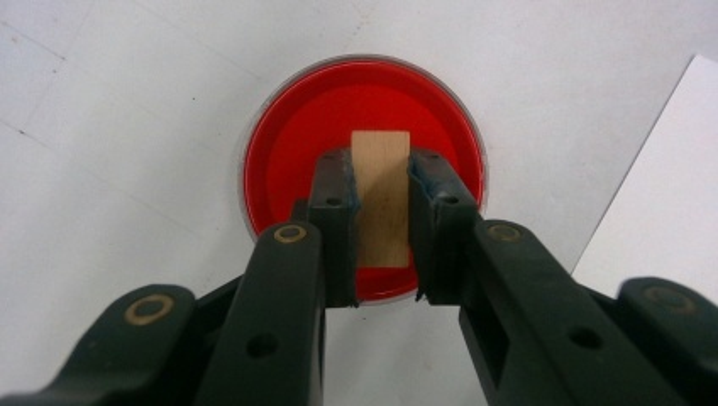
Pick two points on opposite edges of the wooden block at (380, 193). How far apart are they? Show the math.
Actual size ≈ 3.8 cm
Endpoints: (380, 132), (380, 266)
Size in the image = 266 − 132 = 134 px
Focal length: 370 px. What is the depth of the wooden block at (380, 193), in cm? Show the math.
Depth = focal length × actual size ÷ size in the image = 370 × 3.8 ÷ 134 = 10.5 cm
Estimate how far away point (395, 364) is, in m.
0.137
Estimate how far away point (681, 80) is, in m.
0.127
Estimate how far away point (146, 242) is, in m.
0.134
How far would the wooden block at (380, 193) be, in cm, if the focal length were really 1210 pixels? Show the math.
Depth = focal length × actual size ÷ size in the image = 1210 × 3.8 ÷ 134 = 34.3 cm
